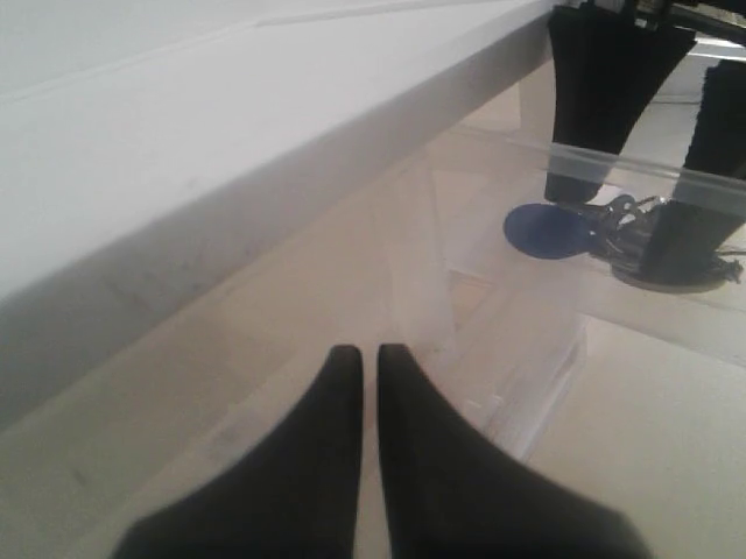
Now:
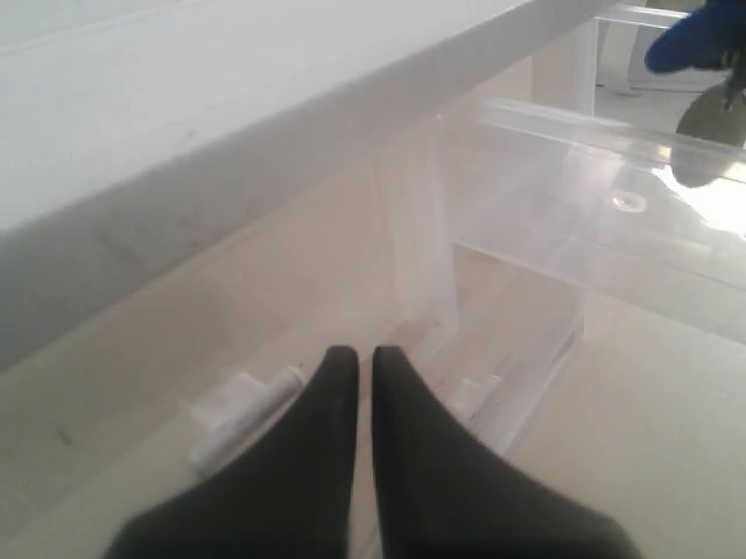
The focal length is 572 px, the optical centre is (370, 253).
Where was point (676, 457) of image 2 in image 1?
[672, 476]
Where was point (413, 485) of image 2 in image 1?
on the gripper
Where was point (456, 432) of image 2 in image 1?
on the gripper
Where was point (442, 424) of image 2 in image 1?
on the gripper
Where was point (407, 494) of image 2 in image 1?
on the gripper
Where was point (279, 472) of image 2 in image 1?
on the gripper
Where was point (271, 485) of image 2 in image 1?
on the gripper
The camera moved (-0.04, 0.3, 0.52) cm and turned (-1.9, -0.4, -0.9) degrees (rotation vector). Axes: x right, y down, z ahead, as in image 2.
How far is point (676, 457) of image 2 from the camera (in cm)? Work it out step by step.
Same point in image 1: (672, 476)
Lens distortion: small
Without the rotation = (672, 476) rotated by (1.9, 0.4, 0.9) degrees = (670, 460)
Shift in x = 670 - 676 = -6 px, too small to triangulate
Depth ≈ 29.4 cm
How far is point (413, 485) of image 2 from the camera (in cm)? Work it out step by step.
Same point in image 1: it moves with the camera, so can't triangulate
Depth ≈ 6.4 cm
